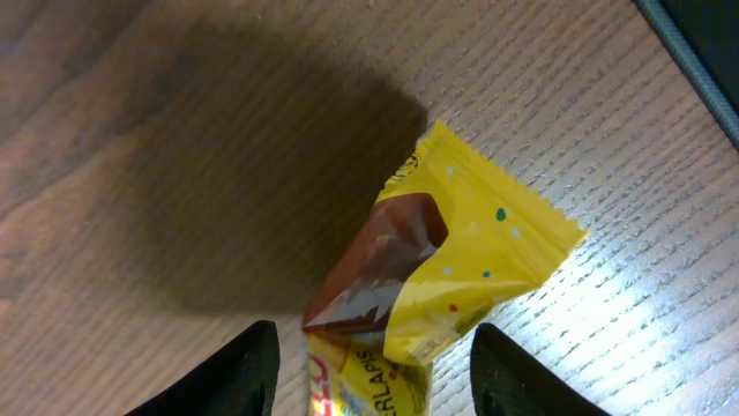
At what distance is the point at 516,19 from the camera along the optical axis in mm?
95

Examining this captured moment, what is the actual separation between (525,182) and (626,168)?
0.092 ft

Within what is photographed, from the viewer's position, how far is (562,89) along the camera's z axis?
9.9cm

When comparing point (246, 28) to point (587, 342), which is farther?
point (587, 342)

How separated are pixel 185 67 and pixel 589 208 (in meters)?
0.118

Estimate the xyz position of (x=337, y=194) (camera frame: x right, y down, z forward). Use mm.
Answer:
(-10, -4, 106)

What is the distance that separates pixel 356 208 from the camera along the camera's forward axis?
107mm

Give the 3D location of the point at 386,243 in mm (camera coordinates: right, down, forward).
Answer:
(3, 7, 79)

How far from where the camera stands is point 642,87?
0.099 metres

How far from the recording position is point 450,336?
0.245 feet

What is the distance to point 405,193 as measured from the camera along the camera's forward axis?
0.274ft

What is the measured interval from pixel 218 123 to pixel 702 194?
0.137m

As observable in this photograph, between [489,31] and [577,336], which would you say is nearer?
[489,31]

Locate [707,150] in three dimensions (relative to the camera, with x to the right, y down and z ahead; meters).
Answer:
(0.092, -0.016, 0.102)

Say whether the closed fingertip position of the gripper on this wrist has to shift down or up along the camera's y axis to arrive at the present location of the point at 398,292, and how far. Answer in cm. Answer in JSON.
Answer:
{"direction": "up", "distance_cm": 1.8}

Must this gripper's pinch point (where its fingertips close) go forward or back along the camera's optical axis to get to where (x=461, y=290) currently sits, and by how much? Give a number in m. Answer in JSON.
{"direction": "back", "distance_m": 0.030}

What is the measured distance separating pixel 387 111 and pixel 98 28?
0.256 feet

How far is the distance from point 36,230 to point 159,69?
6.2cm

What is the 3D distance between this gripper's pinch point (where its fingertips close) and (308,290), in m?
0.027

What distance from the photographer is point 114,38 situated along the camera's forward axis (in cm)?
9.7

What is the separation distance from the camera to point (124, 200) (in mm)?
107

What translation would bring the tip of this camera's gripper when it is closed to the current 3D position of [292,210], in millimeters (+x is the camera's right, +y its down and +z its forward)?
(-22, -33, 12)

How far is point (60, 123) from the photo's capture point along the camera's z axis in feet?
0.334

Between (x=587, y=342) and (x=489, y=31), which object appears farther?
(x=587, y=342)
